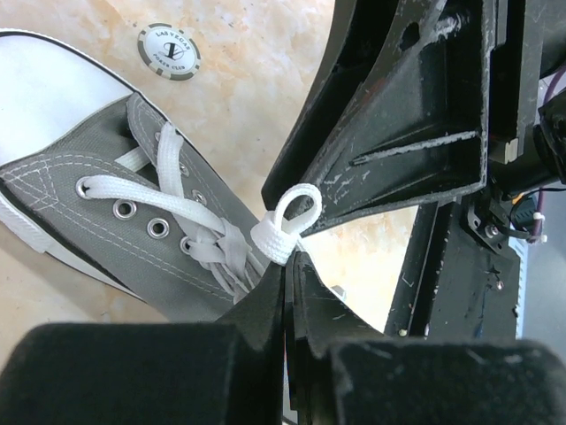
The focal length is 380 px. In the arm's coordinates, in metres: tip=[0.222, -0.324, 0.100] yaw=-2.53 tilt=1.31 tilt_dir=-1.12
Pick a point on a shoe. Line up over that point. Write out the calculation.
Shoe: pixel (80, 166)
Going straight down, the gripper lands at: (211, 296)
Gap right in the image ≈ -0.078 m
Gap up in the image ≈ 0.037 m
Image right, in the arm's axes = (cos(yaw), sin(yaw)) = (cos(-2.53), sin(-2.53)) = (-0.819, -0.574)
Image up, in the arm's axes = (-sin(yaw), cos(yaw)) = (0.574, -0.819)
Move = gap right × image right + gap up × image up = -0.078 × (-0.819, -0.574) + 0.037 × (0.574, -0.819) = (0.085, 0.014) m
Goal = tip + move = (0.222, -0.324) + (0.085, 0.014) = (0.307, -0.310) m
Length of the move = √(0.085² + 0.014²) = 0.086 m
Lined up before the move (within 0.02 m)? 0.086 ≥ 0.02, so no
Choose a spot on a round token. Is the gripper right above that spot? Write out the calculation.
Round token: pixel (169, 52)
Going straight down, the gripper lands at: (211, 296)
Gap right in the image ≈ -0.046 m
Gap up in the image ≈ 0.148 m
Image right, in the arm's axes = (cos(yaw), sin(yaw)) = (cos(-2.53), sin(-2.53)) = (-0.819, -0.574)
Image up, in the arm's axes = (-sin(yaw), cos(yaw)) = (0.574, -0.819)
Move = gap right × image right + gap up × image up = -0.046 × (-0.819, -0.574) + 0.148 × (0.574, -0.819) = (0.123, -0.095) m
Goal = tip + move = (0.222, -0.324) + (0.123, -0.095) = (0.345, -0.419) m
Length of the move = √(0.123² + (-0.095)²) = 0.155 m
Lined up (within 0.02 m)? 0.155 ≥ 0.02, so no
